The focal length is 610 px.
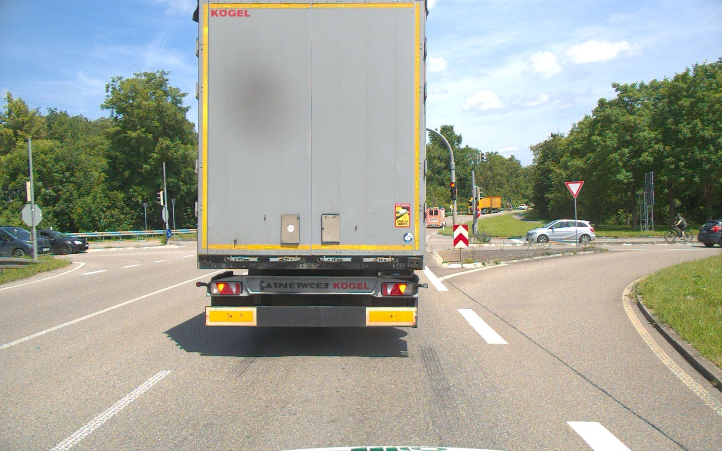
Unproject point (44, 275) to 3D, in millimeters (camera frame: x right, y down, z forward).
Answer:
(-9597, 1523, 18094)

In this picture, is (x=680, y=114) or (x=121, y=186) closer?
(x=680, y=114)

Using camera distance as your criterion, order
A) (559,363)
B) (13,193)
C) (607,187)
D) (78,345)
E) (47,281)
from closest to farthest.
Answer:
(559,363), (78,345), (47,281), (607,187), (13,193)

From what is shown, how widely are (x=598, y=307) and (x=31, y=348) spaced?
8.87 m

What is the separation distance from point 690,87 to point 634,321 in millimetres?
46897

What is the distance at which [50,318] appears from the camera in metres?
9.89

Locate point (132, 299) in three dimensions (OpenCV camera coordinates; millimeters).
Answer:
(-4737, 1494, 12269)

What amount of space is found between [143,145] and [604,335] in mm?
52389

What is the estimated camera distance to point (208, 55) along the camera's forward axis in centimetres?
668

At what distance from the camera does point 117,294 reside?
13.3m

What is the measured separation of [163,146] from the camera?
175 feet

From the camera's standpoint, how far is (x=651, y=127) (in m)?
51.0

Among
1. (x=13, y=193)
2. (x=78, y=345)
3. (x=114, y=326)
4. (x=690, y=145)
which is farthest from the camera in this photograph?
(x=13, y=193)

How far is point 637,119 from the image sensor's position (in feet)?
166

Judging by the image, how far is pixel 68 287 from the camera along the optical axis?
14907 millimetres

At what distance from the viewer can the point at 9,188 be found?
6012 cm

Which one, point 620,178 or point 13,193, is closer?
point 620,178

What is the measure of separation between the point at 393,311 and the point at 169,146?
5003 cm

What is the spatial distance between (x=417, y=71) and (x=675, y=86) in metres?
48.9

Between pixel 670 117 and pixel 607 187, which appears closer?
pixel 670 117

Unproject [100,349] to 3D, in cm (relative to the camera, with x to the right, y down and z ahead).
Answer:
(-323, 147, 735)

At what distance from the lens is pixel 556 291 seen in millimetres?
13380

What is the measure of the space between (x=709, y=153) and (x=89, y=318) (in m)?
48.6
